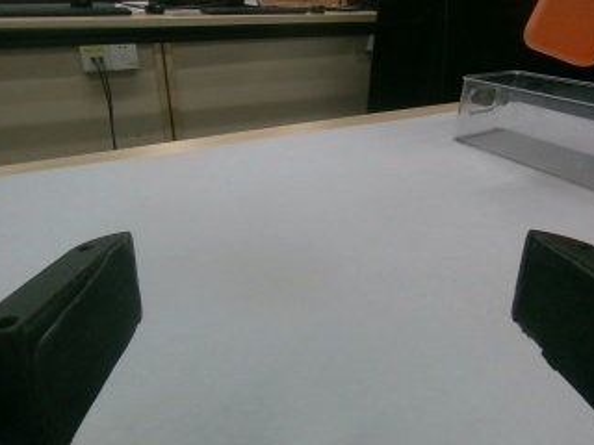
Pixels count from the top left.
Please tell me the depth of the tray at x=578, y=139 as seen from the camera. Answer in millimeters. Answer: About 369 mm from the camera.
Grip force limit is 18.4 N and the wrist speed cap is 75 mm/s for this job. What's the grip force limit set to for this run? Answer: The grip force limit is 18.4 N.
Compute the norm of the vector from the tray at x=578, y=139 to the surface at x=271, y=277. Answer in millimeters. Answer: approx 314 mm
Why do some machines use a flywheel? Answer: A flywheel stores rotational energy and helps smooth out changes in speed.
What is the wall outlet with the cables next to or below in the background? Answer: It is on the panel below the back countertop.
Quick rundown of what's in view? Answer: A white tabletop, two dark gripper jaws, a clear plastic container, part of an orange object, and a back counter with a socket and cables.
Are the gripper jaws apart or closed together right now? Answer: Spread apart
